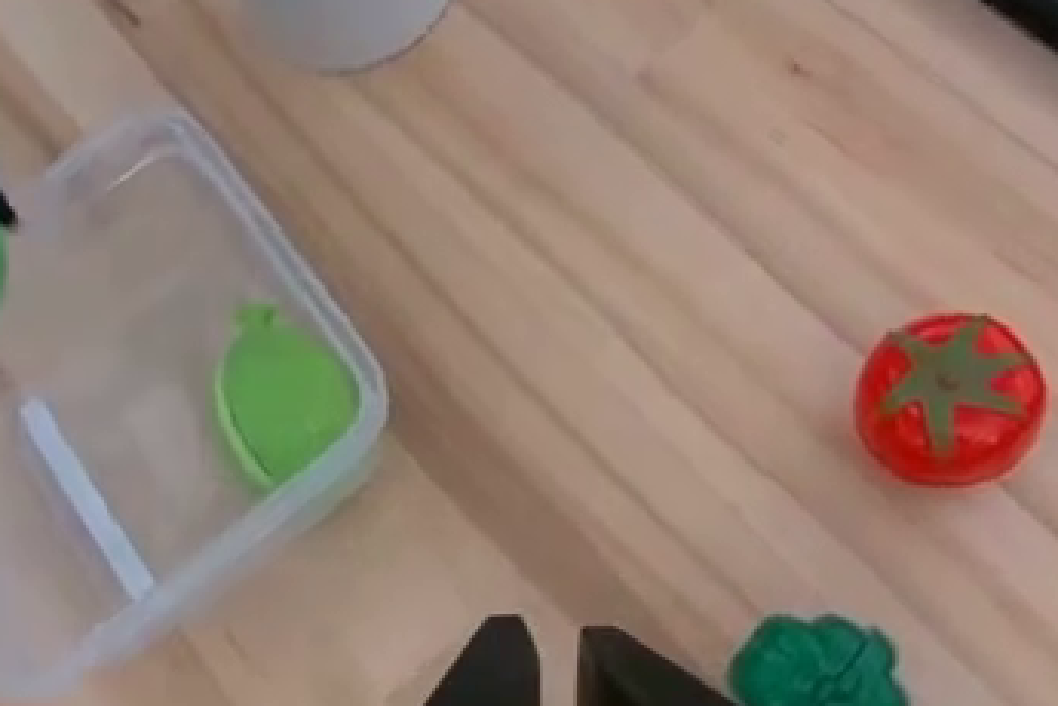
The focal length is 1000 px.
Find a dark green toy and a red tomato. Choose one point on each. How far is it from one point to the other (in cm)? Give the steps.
Dark green toy: pixel (814, 686), depth: about 28.1 cm
Red tomato: pixel (952, 397), depth: about 29.9 cm
Difference across the image: about 9.6 cm
Depth difference = 29.9 - 28.1 = 1.8 cm
Distance = sqrt(difference across the image^2 + depth difference^2) = sqrt(9.6^2 + 1.8^2) = 9.8 cm
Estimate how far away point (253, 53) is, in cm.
45.0
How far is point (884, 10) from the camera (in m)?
0.383
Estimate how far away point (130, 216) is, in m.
0.418
